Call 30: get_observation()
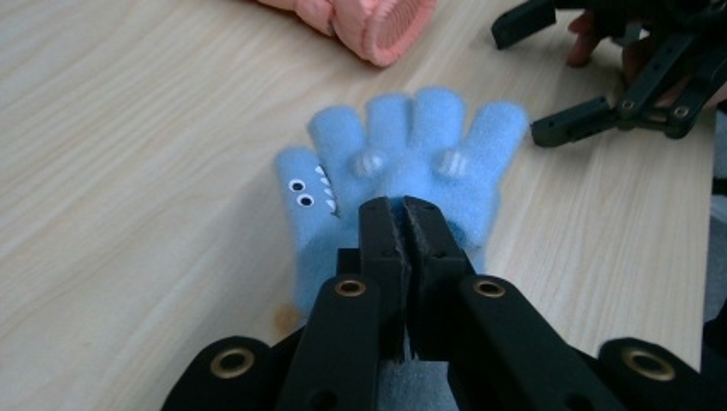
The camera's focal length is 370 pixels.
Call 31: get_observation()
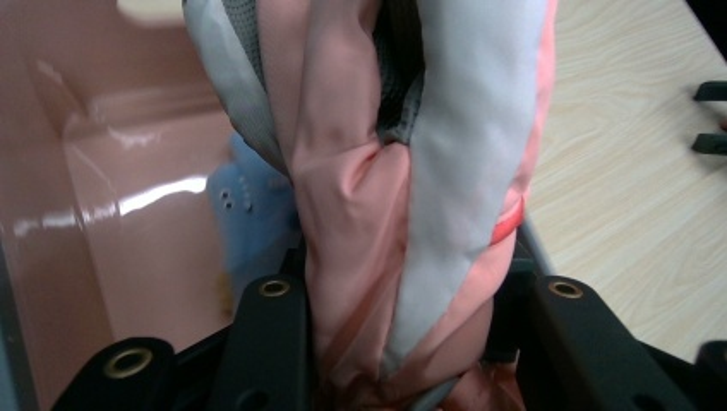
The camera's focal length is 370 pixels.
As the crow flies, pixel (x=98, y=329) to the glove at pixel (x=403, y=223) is eighteen centimetres.
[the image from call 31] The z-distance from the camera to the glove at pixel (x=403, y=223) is seven centimetres.
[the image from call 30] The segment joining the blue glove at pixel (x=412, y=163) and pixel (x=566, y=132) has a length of twelve centimetres.
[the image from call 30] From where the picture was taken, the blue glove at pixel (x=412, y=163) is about fourteen centimetres away.
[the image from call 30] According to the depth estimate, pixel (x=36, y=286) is fifteen centimetres from the camera.
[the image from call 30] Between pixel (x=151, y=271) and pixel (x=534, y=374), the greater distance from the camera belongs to pixel (x=151, y=271).
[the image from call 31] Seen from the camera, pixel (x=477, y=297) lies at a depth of seven centimetres.
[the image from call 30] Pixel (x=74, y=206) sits sixteen centimetres from the camera.
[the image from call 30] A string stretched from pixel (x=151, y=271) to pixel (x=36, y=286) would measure four centimetres.
